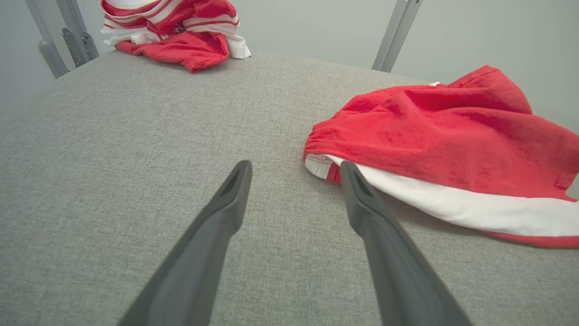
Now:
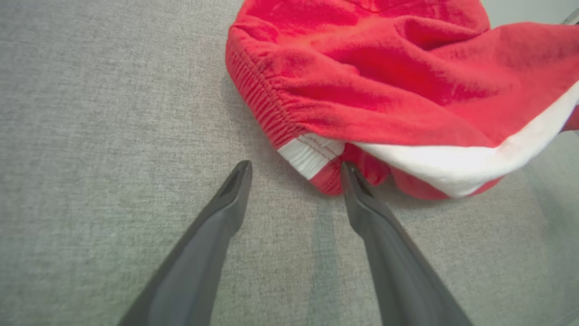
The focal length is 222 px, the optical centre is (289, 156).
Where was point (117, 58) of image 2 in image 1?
[295, 145]
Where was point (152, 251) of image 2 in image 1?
[326, 251]
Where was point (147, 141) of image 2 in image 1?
[315, 190]
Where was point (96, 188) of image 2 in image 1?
[297, 213]
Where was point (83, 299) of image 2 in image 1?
[297, 268]
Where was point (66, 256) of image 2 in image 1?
[288, 245]
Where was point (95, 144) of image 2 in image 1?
[293, 190]
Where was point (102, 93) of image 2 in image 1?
[292, 164]
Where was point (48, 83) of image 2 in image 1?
[268, 158]
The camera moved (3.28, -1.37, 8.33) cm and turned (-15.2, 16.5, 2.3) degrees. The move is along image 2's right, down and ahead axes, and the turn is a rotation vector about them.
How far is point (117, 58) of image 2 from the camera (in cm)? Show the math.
Same point in image 1: (295, 145)
Lens distortion: too large to triangulate
Depth by eye ≈ 10.9 cm
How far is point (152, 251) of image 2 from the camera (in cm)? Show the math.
Same point in image 1: (326, 251)
Lens distortion: small
Without the rotation = (326, 251) rotated by (15.2, -16.5, -2.3) degrees = (263, 186)
Disparity in x = 263 - 152 = 111 px
Pixels from centre = 263 - 289 = -26 px
Depth = (focal length * move right - pixels from centre * move ahead) / disparity = (222 * 3.28 - (-26) * 8.33) / 111 = (728.16 - (-216.58)) / 111 = 944.74 / 111 = 8.5 cm
